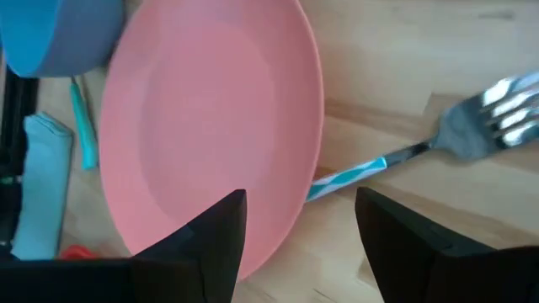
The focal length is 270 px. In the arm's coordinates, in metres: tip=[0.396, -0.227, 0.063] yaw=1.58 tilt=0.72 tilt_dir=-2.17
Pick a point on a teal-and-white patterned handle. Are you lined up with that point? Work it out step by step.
Teal-and-white patterned handle: at (352, 174)
Where the gripper would land, going straight down: (358, 185)
Gap right in the image ~ 0.000 m
Gap up in the image ~ 0.007 m
Image right, in the arm's axes = (cos(yaw), sin(yaw)) = (cos(1.58), sin(1.58)) = (-0.009, 1.000)
Image up, in the arm's axes = (-sin(yaw), cos(yaw)) = (-1.000, -0.009)
Move = gap right * image right + gap up * image up = 0.000 * (-0.009, 1.000) + 0.007 * (-1.000, -0.009) = (-0.007, 0.000) m
Target = tip + move = (0.396, -0.227) + (-0.007, 0.000) = (0.389, -0.227) m
Distance to move = sqrt((-0.007)**2 + 0.000**2) = 0.007 m
Lined up (within 0.02 m)? 0.007 < 0.02, so yes
